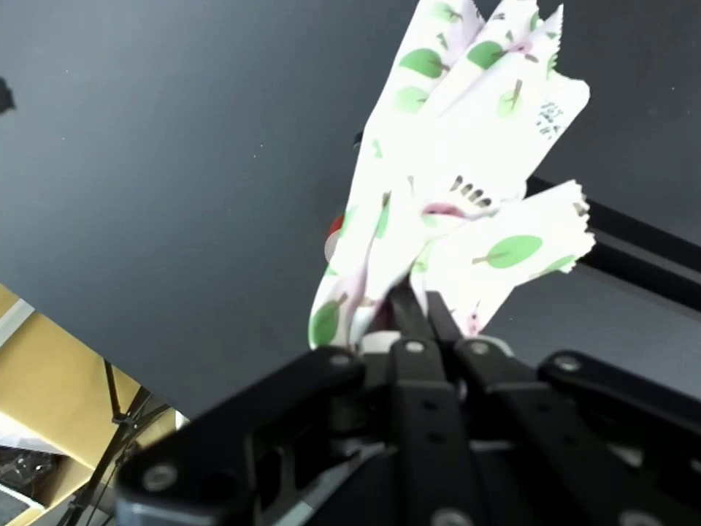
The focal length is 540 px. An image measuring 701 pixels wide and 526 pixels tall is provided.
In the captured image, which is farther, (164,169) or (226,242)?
(226,242)

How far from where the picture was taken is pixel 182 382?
622mm

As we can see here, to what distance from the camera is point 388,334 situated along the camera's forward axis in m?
0.15

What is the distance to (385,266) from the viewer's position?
0.551 ft

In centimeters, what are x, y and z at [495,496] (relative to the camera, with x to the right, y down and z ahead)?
(2.3, 3.7, 8.6)

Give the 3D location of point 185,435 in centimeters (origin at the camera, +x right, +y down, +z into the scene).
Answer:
(-2.9, 3.0, 9.3)

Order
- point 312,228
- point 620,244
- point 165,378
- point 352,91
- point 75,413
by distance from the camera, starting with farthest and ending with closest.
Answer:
point 75,413 > point 165,378 > point 312,228 > point 352,91 > point 620,244

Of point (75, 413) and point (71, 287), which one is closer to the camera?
point (71, 287)

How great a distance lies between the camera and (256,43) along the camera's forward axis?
391 mm

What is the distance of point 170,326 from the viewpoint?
0.57 meters

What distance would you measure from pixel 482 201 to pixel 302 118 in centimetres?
27.4

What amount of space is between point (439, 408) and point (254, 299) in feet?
1.48

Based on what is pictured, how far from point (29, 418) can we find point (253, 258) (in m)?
1.02

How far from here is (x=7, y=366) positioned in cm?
121.5

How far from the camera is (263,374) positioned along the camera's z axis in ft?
1.97

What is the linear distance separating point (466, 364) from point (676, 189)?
1.248 feet

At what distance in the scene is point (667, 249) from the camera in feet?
0.68

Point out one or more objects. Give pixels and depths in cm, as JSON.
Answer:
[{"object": "bunched cloth", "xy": [472, 138], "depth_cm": 17.1}]
